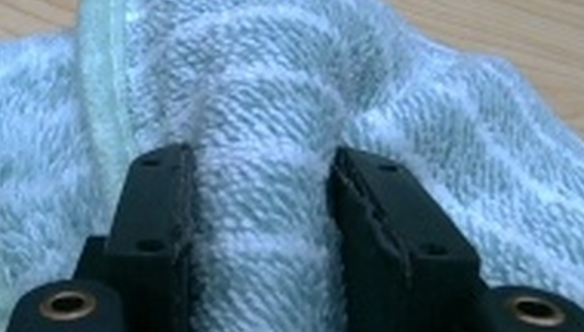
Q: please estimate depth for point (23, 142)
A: 14.3 centimetres.
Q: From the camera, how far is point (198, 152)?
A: 10.9 centimetres.
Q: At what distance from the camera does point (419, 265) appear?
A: 7.6 centimetres.
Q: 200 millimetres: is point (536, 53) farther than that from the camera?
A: Yes.
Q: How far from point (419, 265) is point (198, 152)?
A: 4.6 centimetres.
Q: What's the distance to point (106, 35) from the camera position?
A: 15.3 centimetres.
